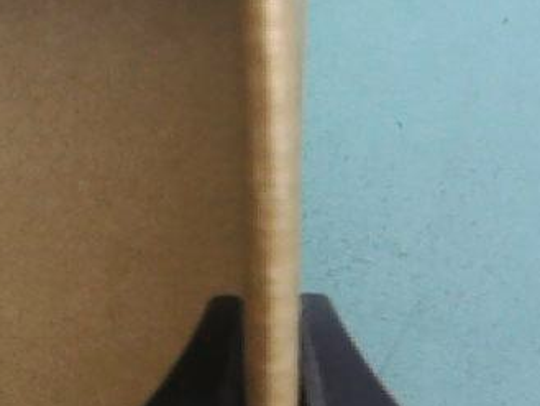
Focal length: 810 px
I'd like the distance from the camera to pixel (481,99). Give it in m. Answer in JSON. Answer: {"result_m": 0.422}
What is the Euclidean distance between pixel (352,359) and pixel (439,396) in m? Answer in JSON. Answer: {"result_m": 0.283}
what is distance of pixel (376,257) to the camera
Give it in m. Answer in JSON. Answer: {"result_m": 0.390}
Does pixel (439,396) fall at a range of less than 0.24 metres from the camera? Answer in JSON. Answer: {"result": false}
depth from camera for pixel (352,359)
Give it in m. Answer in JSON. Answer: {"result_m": 0.101}
